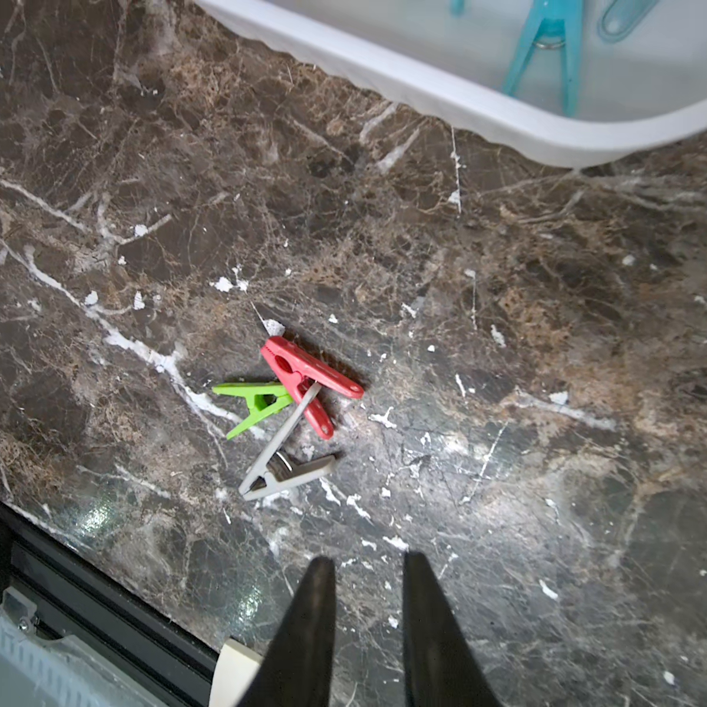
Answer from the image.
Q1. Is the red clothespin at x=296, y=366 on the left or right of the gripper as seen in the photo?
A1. left

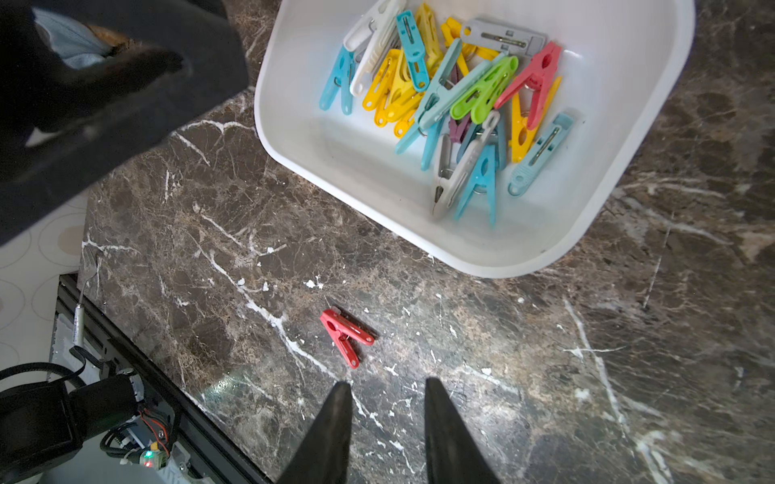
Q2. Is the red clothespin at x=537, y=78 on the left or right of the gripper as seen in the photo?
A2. right

